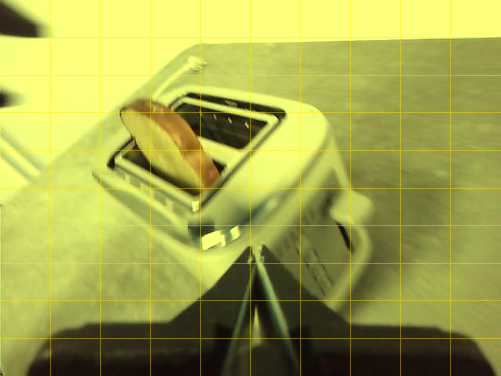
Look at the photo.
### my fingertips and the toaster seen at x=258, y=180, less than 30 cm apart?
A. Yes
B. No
A.

